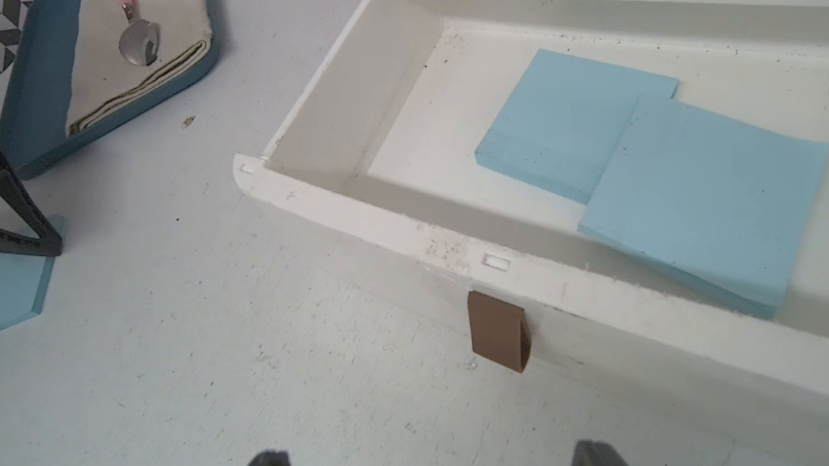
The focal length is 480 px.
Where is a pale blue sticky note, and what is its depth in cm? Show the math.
Location: (553, 135)
Opposite edges: (534, 185), (610, 64)
Apparent size = √((610 − 534)² + (185 − 64)²) = 143 px
True size ≈ 7.5 cm
Distance = focal length × true size ÷ apparent size = 480 × 7.5 ÷ 143 = 25.2 cm
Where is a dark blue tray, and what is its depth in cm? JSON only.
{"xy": [36, 143], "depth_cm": 41.7}
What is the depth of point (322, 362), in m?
0.236
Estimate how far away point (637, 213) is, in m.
0.201
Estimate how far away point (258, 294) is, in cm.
26.8
